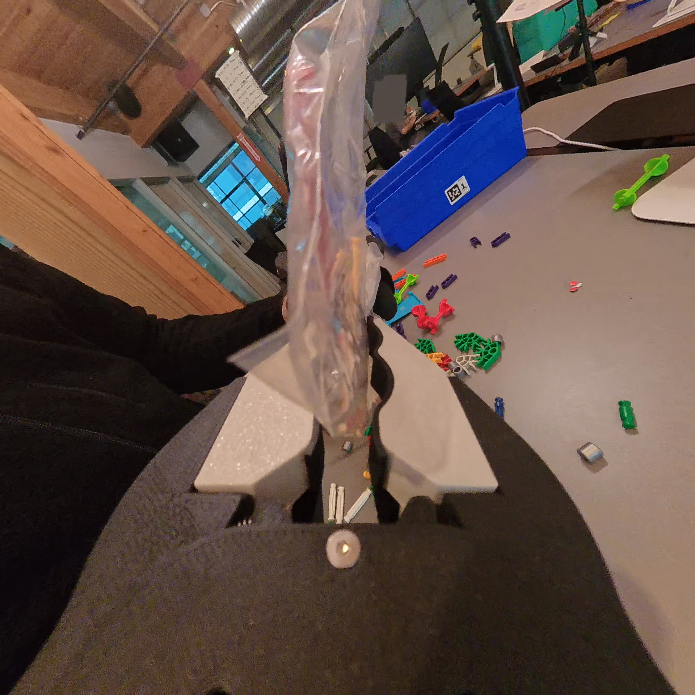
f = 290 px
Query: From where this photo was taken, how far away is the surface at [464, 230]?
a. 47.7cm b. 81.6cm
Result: a
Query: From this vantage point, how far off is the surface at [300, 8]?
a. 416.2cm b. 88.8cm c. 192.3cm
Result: a
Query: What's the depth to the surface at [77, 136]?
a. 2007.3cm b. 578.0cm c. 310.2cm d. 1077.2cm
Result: c
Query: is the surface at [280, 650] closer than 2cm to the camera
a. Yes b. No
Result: b
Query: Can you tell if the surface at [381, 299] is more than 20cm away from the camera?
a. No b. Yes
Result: b
